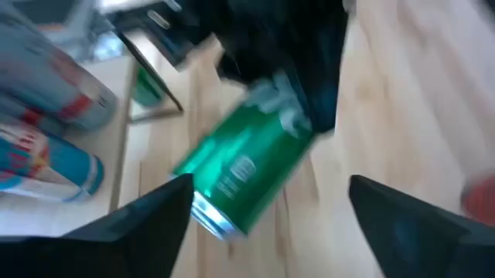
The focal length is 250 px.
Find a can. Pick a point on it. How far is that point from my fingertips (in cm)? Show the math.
Where the fingertips would meet: at (272, 185), depth ≈ 11.0 cm
Can: at (50, 172), depth ≈ 19.6 cm
Ahead = object depth - fingertip depth = 19.6 - 11.0 = 8.6 cm
Right of the fingertips ≈ -16.7 cm
Down from the fingertips ≈ 0.6 cm
Distance = √(ahead² + right² + down²) = √(8.6² + (-16.7)² + 0.6²) = 18.8 cm
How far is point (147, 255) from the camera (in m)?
0.068
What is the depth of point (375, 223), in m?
0.088
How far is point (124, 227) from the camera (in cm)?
6.1
